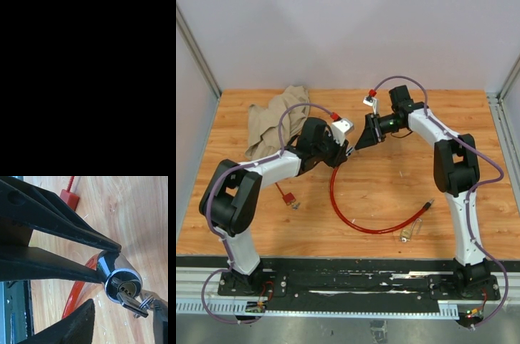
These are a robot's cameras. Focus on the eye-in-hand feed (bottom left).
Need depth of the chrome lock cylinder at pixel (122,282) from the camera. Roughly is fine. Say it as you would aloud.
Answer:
fifteen centimetres
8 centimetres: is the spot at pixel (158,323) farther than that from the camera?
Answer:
yep
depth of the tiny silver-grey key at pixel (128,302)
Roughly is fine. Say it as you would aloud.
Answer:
fourteen centimetres
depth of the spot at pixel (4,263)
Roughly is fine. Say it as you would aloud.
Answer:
sixteen centimetres
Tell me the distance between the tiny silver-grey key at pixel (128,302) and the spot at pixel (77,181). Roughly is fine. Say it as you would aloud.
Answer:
thirty centimetres
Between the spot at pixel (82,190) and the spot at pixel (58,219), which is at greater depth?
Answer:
the spot at pixel (82,190)
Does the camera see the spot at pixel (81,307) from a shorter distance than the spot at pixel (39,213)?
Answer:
yep
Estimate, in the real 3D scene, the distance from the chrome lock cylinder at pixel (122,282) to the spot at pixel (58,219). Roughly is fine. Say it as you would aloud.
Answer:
six centimetres
